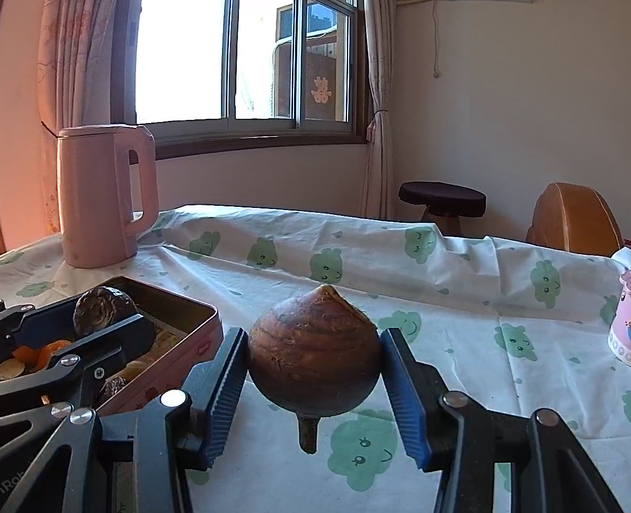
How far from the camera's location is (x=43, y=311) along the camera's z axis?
116 millimetres

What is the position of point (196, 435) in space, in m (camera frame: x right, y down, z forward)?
(-0.029, 0.044, 0.067)

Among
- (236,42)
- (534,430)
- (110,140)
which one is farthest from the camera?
(236,42)

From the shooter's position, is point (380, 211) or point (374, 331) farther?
point (380, 211)

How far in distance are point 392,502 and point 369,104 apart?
242.4cm

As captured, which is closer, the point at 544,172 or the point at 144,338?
the point at 144,338

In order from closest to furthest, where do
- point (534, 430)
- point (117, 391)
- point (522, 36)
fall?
point (534, 430), point (117, 391), point (522, 36)

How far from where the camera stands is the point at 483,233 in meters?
2.235

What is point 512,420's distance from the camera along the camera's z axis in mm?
68

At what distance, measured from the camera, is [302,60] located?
168.3 cm

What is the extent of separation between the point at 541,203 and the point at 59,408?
196.7 centimetres

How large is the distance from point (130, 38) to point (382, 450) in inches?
55.36

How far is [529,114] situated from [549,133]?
0.197m

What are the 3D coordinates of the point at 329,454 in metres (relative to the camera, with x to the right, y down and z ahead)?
(0.010, 0.127, 0.181)

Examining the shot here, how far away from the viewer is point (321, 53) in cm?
189.9

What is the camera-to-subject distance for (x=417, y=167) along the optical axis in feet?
7.934

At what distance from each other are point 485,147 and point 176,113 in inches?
80.15

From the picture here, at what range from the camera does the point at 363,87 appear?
2142mm

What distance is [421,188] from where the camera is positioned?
2028 millimetres

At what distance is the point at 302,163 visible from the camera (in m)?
1.844

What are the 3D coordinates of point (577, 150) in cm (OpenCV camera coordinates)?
(182.1, -72.0, 162.5)

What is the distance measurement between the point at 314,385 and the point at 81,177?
1.540 feet

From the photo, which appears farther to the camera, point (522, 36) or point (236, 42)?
point (522, 36)
